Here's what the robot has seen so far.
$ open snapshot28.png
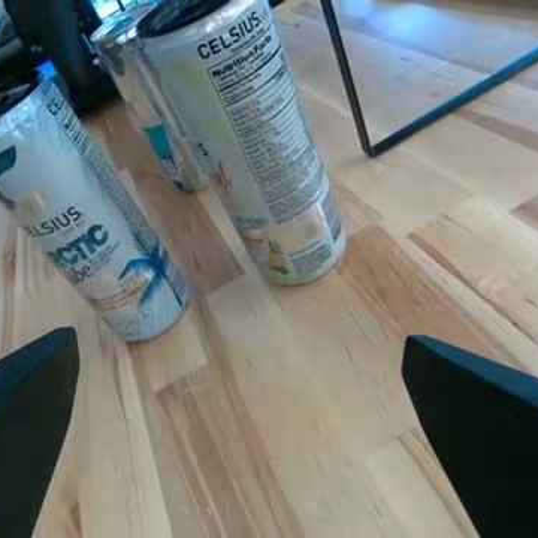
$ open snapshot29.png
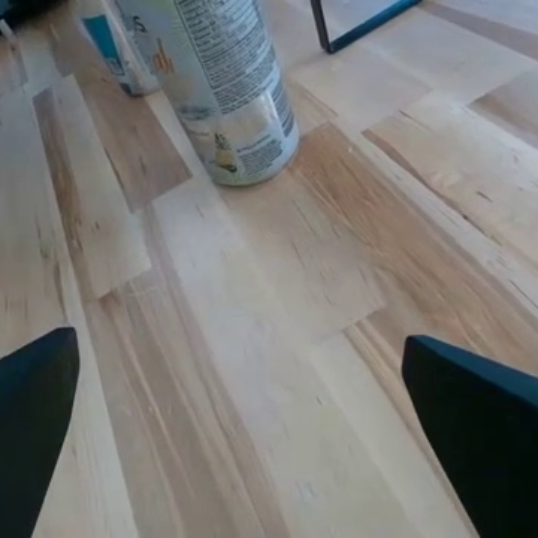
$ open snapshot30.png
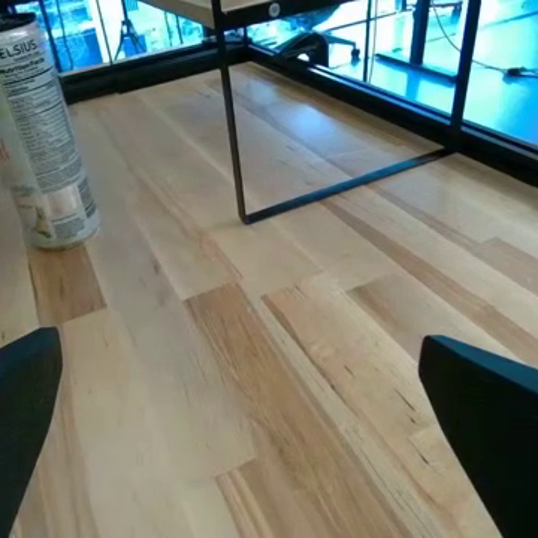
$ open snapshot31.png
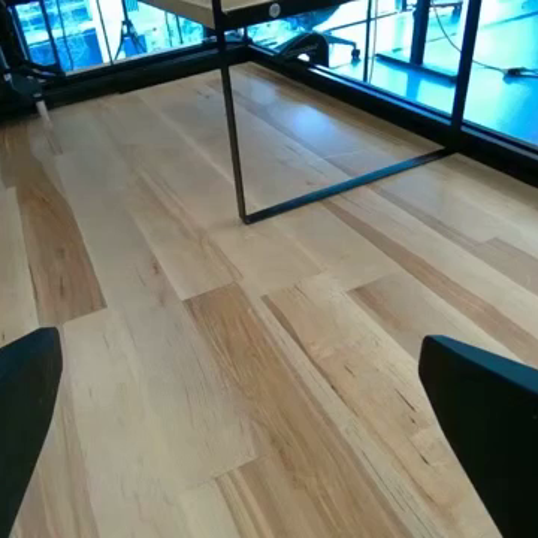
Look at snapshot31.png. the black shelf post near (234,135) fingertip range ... 9.7 in
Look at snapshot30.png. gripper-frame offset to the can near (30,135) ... left 5.0 in, up 1.0 in, forward 9.2 in
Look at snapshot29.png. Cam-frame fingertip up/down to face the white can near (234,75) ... up
